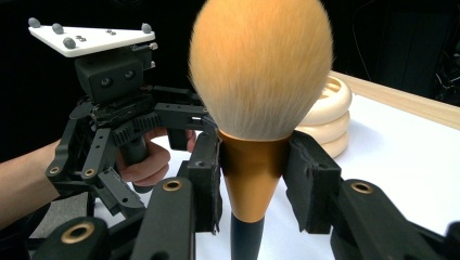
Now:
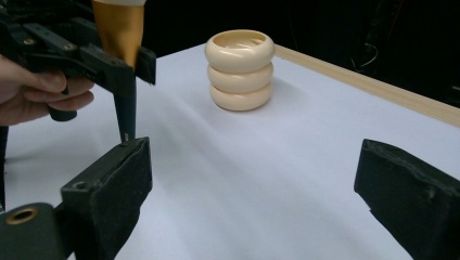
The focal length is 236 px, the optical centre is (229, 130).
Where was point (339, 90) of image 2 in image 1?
[435, 135]
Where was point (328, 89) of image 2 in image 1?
[419, 134]
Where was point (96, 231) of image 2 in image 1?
on the gripper
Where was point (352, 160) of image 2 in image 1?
out of view
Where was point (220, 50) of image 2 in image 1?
hidden
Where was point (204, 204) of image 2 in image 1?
out of view
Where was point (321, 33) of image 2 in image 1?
[395, 49]
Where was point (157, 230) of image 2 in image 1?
out of view
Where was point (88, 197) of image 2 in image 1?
on the gripper
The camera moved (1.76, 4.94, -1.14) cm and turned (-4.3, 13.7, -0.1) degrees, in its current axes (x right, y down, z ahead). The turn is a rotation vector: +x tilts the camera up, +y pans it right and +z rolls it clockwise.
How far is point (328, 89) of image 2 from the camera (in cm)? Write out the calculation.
Match in image 1: (419, 134)
Lens distortion: small
Without the rotation = (419, 134) rotated by (4.3, -13.7, 0.1) degrees = (340, 117)
Shift in y = 117 - 89 = 28 px
Pixels from centre = 117 - 130 = -13 px
Depth = (focal length × move down - pixels from centre × move ahead) / shift = (236 × 4.94 - (-13) × (-1.14)) / 28 = (1165.84 - 14.82) / 28 = 1151.02 / 28 = 41.1 cm
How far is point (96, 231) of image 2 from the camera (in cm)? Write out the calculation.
Match in image 1: it moves with the camera, so can't triangulate
Estimated depth ≈ 5.6 cm
